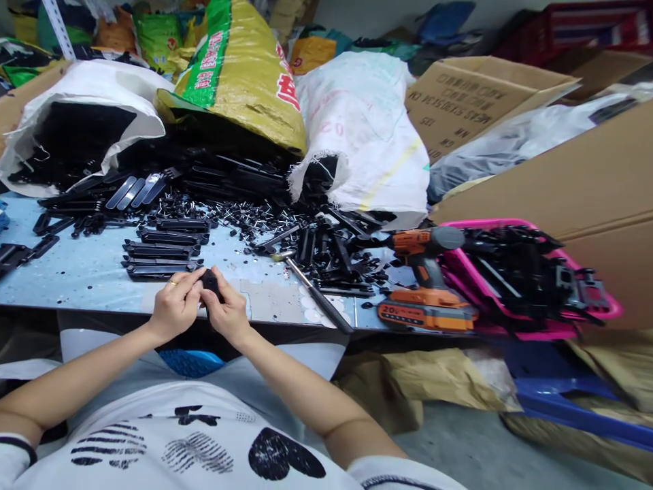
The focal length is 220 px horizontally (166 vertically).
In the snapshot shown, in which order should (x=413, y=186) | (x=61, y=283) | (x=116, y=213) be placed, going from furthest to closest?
(x=413, y=186) → (x=116, y=213) → (x=61, y=283)

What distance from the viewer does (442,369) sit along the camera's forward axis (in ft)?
2.11

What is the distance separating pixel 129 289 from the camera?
12.15 inches

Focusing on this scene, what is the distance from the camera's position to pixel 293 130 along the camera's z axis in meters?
0.64

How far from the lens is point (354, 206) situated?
2.459ft

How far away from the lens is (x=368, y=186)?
2.499ft

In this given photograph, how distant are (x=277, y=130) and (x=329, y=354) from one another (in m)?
0.73

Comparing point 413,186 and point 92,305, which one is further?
point 413,186

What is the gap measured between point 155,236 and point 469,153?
1.09 metres

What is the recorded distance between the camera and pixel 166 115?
1.370ft

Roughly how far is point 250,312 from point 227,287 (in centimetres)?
17.1

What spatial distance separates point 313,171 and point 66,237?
76.3cm

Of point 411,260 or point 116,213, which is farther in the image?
point 411,260

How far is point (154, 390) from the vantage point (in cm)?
27.3

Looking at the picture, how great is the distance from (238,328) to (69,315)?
44.7cm

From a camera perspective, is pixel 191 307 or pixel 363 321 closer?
pixel 191 307

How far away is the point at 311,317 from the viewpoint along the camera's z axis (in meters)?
0.50

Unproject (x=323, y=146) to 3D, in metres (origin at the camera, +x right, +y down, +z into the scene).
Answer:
(-0.008, -0.282, 0.534)

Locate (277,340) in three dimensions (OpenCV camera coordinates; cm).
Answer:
(-10.2, 29.6, 52.0)

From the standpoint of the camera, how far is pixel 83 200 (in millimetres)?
319

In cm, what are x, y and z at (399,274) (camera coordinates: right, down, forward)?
(15.9, 10.0, 71.9)

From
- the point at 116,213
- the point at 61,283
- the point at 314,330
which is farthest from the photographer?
the point at 314,330

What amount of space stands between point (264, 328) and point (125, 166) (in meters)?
0.66
